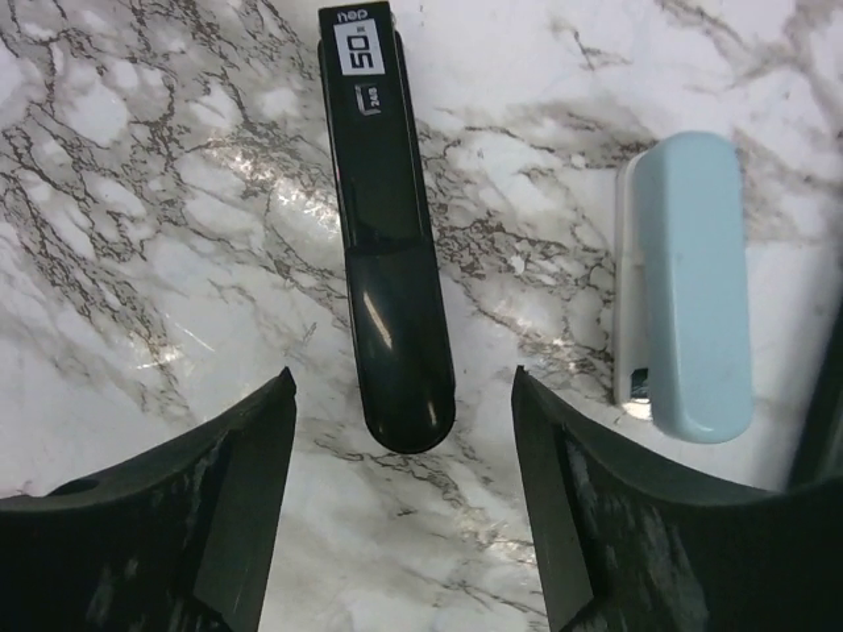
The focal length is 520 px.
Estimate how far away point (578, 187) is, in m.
0.206
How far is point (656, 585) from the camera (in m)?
0.061
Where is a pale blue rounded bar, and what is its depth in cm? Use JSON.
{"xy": [686, 181], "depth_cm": 16.9}
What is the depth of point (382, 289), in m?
0.152
